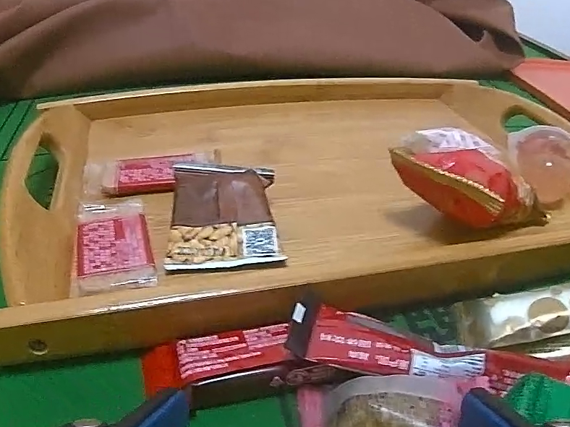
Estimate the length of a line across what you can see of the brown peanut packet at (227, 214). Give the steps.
Real size: about 4.7 cm
Edge pixels: (171, 217), (271, 213)
Size in the image = sqrt((271 - 171)^2 + (217 - 213)^2) = 100 px
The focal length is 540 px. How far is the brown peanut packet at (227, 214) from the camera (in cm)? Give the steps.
Distance = focal length * real size / size in the image = 540 * 4.7 / 100 = 25.4 cm
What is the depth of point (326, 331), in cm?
18.9
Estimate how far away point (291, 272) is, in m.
0.209
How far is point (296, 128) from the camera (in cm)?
37.2
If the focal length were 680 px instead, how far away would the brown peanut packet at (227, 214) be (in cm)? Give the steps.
Distance = focal length * real size / size in the image = 680 * 4.7 / 100 = 32.0 cm
